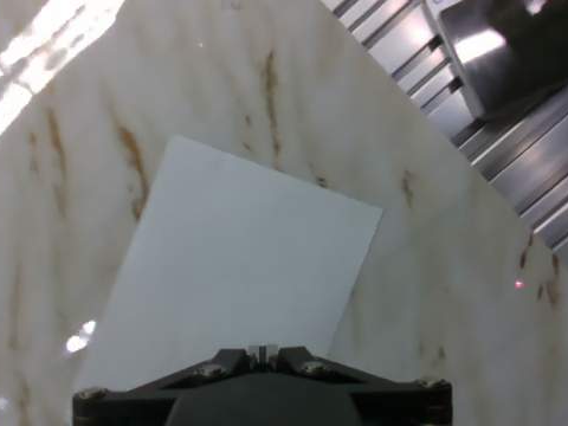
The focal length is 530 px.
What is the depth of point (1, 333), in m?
0.520
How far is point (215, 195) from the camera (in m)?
0.495
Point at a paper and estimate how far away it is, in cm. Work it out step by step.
Location: (246, 255)
Edge pixels: (126, 259), (331, 339)
Span in the image = √((331 - 126)² + (339 - 259)²) = 220 px
Physical span ≈ 20.4 cm
Depth = focal length × physical span / span in the image = 530 × 20.4 / 220 = 49.1 cm
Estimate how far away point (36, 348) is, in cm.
51.5
